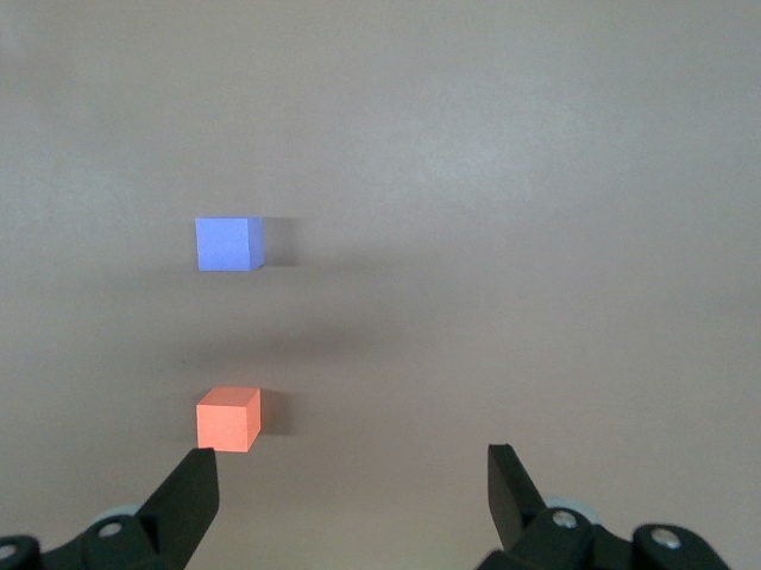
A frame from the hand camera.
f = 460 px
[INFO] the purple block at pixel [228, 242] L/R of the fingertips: left
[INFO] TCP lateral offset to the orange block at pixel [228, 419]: left 17.4 centimetres
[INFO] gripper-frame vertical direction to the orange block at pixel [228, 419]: down
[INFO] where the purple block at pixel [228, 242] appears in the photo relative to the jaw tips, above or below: above
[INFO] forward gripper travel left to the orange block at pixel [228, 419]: 38.3 centimetres
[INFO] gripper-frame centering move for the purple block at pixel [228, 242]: left 16.0 centimetres / up 6.8 centimetres
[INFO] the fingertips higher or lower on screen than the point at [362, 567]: higher
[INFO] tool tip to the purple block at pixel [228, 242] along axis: 36.7 centimetres
